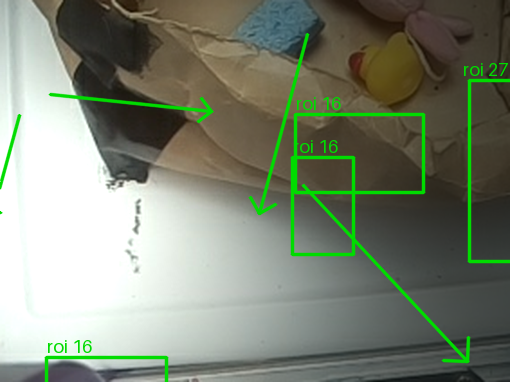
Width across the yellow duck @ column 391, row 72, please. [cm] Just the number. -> 2.8
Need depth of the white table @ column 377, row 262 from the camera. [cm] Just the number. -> 29.0
